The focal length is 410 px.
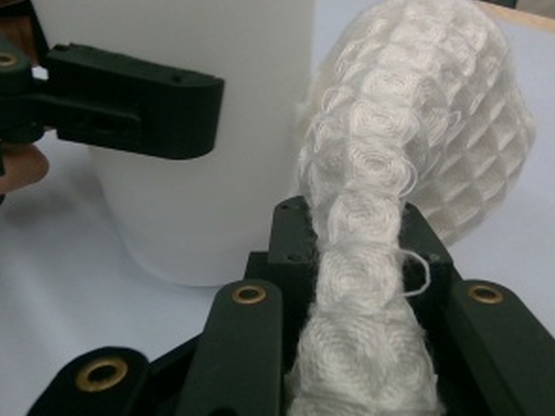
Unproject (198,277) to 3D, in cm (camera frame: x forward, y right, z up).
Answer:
(17.6, -3.3, -2.9)

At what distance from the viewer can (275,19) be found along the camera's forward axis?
0.118 meters

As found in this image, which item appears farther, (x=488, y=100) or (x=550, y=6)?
(x=550, y=6)

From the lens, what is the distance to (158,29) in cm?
11.2

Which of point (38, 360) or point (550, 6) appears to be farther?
point (550, 6)

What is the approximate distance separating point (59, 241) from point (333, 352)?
0.187 metres

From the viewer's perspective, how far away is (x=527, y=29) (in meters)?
0.345

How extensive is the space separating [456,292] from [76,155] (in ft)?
0.817

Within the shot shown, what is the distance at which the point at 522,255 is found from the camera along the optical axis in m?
0.178

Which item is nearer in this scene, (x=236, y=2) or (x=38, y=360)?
(x=236, y=2)

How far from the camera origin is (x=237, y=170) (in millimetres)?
145

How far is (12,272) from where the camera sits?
0.198 metres

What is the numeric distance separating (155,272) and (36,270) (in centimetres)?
6.1

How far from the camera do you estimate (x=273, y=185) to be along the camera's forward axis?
0.157 meters

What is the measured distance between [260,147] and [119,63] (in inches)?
1.96

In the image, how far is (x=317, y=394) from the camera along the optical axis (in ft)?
0.197

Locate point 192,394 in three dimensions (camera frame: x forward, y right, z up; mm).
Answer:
(52, -10, -23)

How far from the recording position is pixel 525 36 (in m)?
0.333

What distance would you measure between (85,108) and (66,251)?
11.1cm

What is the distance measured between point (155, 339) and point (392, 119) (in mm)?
130

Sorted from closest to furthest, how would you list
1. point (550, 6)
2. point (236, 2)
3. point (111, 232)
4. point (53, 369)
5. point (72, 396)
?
point (72, 396)
point (236, 2)
point (53, 369)
point (111, 232)
point (550, 6)

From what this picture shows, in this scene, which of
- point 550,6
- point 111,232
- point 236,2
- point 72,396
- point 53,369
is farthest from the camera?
point 550,6

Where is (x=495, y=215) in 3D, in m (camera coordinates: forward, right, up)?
(0.195, 0.109, -0.004)
